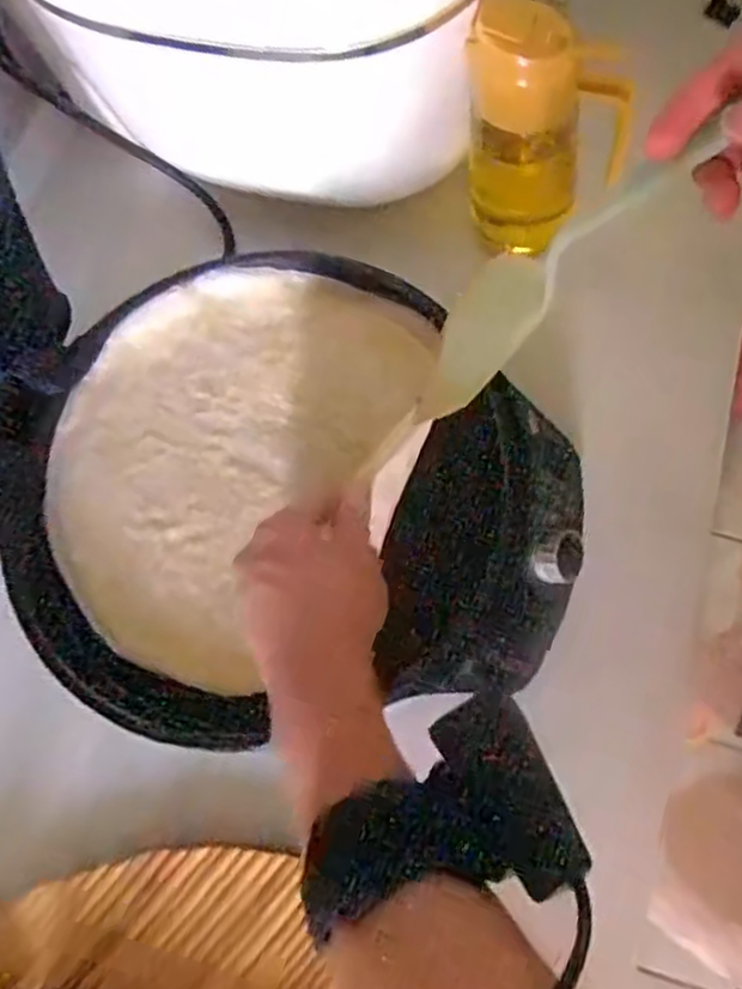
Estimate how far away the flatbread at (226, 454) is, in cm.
48.3
